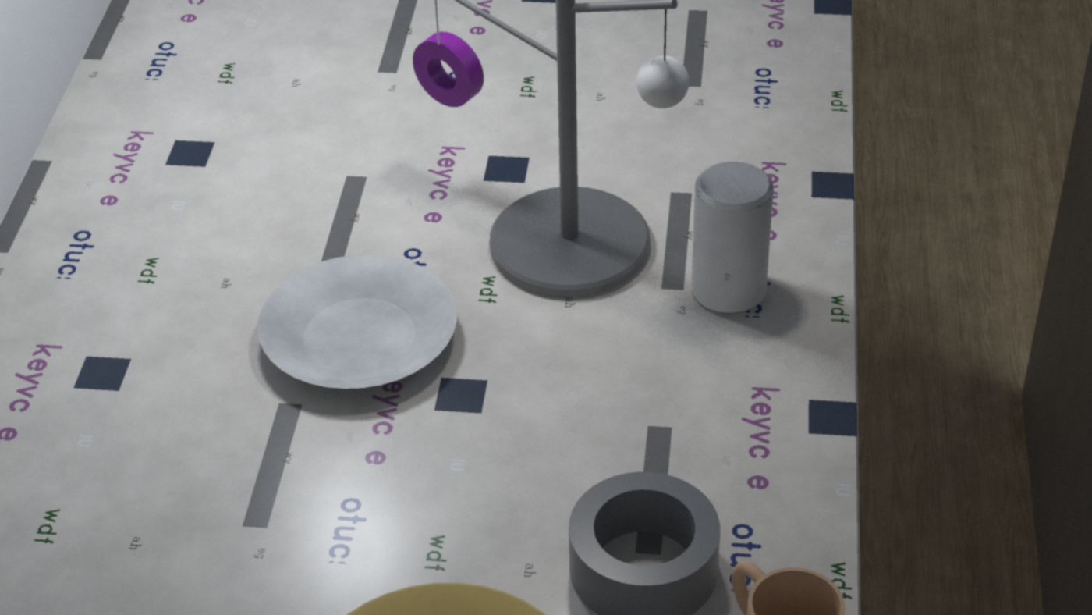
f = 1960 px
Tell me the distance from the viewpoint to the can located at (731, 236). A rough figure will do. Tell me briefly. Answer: Maybe 1.6 m.
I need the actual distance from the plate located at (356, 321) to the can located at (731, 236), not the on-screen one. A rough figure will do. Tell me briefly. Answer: Best guess: 0.3 m.
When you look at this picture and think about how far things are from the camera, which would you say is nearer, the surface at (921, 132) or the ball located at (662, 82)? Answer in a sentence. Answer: The ball located at (662, 82) sits closer.
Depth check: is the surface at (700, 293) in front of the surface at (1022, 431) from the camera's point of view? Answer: Yep.
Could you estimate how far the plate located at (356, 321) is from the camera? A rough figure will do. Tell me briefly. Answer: Depth: 1.7 m.
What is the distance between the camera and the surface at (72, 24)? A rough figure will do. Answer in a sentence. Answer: It's about 2.0 m away.
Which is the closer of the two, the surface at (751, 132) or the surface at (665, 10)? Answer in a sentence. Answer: The nearer one is the surface at (665, 10).
